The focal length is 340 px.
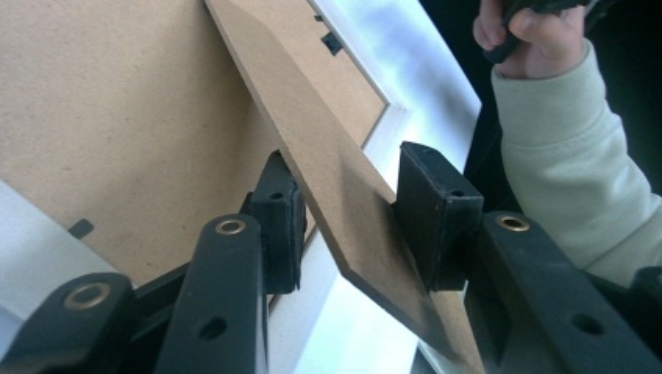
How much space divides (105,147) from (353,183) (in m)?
0.09

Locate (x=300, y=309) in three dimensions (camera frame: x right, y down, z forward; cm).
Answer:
(-1.5, 6.0, 16.6)

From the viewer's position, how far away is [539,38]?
263 mm

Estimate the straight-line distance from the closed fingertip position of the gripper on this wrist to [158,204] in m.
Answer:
0.07

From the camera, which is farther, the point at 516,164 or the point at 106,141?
the point at 516,164

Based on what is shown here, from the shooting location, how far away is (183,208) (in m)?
0.14

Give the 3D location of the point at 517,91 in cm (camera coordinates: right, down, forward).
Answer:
(18.0, -9.3, 32.5)

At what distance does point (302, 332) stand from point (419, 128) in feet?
0.73

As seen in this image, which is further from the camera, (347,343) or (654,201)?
(654,201)

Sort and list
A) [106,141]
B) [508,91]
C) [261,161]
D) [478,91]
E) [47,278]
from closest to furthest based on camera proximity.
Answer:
[47,278], [106,141], [261,161], [508,91], [478,91]

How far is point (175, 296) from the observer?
6.9 cm

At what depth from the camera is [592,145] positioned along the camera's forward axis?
32.8 cm

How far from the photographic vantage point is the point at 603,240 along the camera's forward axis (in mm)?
372

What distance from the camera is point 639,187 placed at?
352 mm

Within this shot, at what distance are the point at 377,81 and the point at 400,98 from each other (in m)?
0.03

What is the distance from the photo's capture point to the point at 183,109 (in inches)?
5.83

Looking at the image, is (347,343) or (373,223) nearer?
(373,223)

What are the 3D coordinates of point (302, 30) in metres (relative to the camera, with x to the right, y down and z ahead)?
(-0.019, -0.103, 0.222)

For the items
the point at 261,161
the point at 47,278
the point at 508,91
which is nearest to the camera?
the point at 47,278

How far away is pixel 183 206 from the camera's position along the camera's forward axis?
135mm

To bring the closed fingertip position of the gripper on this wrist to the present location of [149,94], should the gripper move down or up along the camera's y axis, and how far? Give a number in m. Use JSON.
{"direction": "up", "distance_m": 0.034}

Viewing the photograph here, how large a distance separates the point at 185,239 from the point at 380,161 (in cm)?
13.8

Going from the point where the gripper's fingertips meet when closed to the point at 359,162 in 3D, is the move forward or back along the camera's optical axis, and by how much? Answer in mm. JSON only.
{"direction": "forward", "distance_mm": 21}

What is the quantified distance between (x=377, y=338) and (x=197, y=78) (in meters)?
0.17

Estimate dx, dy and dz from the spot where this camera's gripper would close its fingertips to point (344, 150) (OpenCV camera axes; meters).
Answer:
(0.000, -0.009, 0.019)

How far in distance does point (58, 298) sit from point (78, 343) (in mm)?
13

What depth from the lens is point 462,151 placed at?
0.37m
